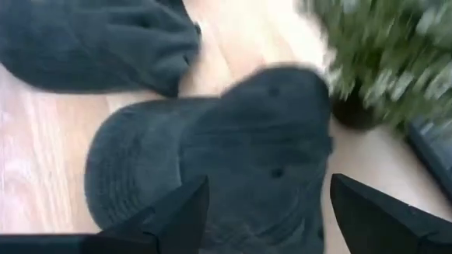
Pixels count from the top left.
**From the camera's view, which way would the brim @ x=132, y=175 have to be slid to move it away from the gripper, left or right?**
left

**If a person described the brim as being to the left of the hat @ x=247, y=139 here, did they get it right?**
yes

